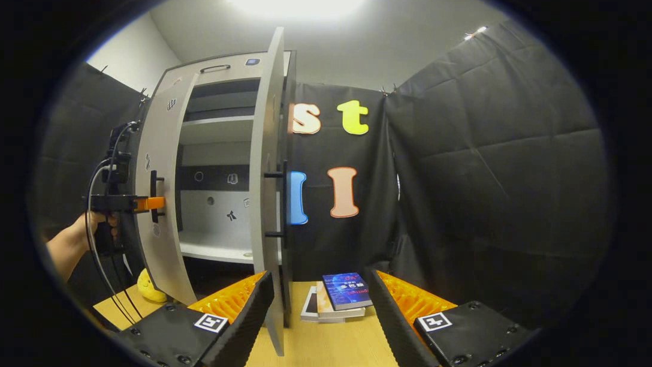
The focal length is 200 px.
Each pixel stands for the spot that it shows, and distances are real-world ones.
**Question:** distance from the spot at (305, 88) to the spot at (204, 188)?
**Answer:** It comes to 85.2 centimetres.

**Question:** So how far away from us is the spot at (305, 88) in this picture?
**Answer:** About 103.3 centimetres from the camera.

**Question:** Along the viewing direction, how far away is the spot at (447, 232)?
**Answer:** About 65.1 centimetres from the camera.

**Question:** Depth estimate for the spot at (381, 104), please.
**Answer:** Somewhere near 109.7 centimetres.

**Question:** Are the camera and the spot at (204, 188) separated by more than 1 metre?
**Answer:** No.

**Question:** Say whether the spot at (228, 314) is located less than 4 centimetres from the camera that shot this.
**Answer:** No.

